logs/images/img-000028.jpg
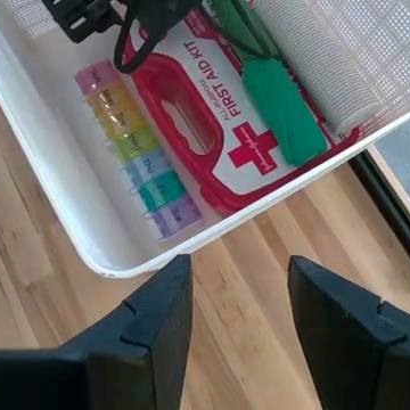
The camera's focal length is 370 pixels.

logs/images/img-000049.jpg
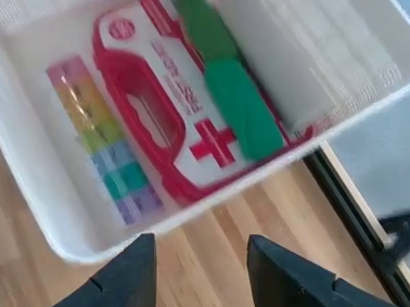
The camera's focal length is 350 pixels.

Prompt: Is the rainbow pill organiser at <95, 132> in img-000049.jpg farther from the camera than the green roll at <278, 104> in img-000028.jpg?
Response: Yep

